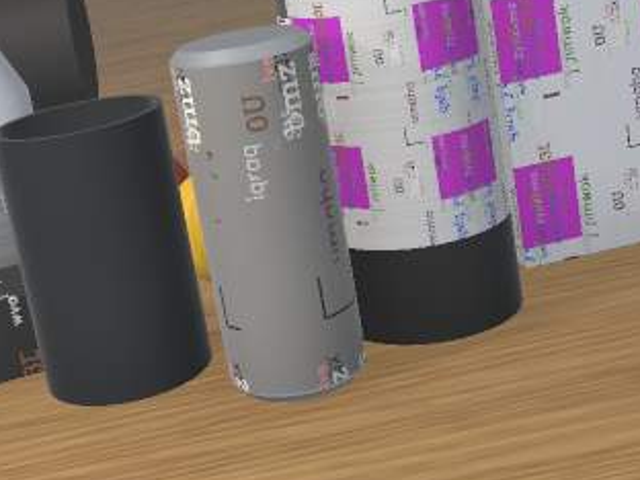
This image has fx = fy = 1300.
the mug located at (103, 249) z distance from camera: 0.491 meters
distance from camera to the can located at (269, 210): 0.461 meters
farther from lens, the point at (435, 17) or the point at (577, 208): the point at (577, 208)
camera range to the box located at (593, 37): 0.562 meters
